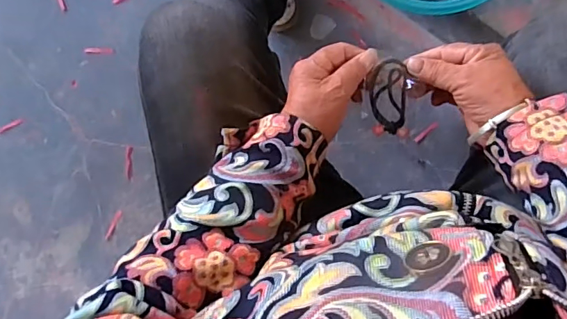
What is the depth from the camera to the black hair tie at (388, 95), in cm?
44.5
